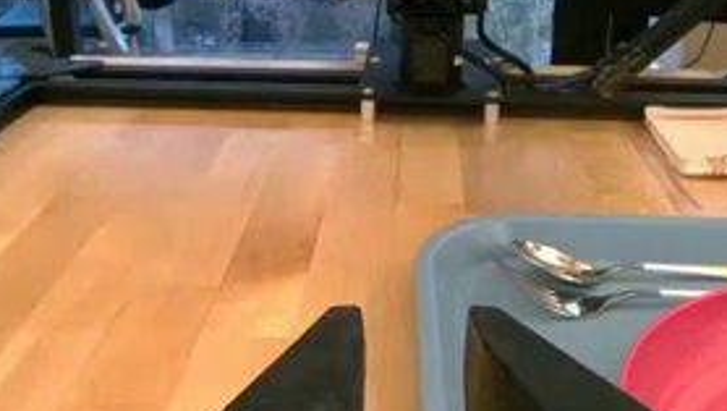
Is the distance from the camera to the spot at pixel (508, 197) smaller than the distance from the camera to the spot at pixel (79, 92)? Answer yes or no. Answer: Yes.
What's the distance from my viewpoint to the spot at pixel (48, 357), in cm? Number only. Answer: 44.8
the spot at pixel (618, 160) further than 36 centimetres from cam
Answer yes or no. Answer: Yes.
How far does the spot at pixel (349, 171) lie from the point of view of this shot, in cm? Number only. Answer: 67.2
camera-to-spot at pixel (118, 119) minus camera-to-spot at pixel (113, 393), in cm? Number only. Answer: 35.1
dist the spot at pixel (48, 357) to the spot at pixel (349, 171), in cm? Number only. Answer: 29.4
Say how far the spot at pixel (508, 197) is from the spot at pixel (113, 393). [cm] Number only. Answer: 31.8
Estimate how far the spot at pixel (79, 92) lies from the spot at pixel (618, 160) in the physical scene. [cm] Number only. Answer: 49.8
